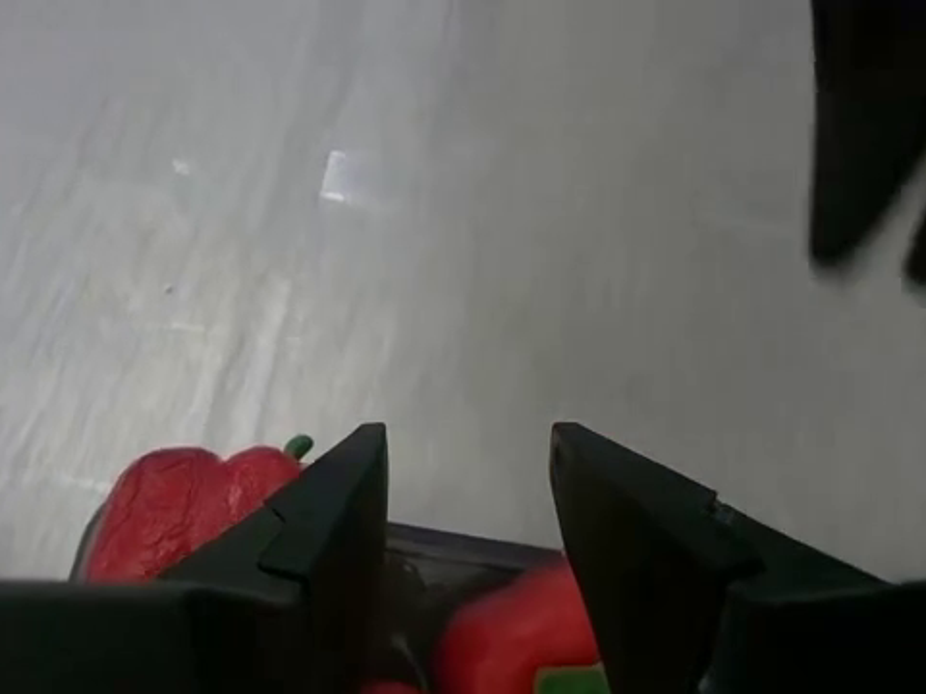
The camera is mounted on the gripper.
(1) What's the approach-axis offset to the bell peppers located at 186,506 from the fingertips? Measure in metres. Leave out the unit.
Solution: 0.028
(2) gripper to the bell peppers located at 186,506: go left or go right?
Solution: left
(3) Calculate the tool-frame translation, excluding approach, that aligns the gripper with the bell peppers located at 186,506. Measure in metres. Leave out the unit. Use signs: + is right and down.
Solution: -0.063, 0.028
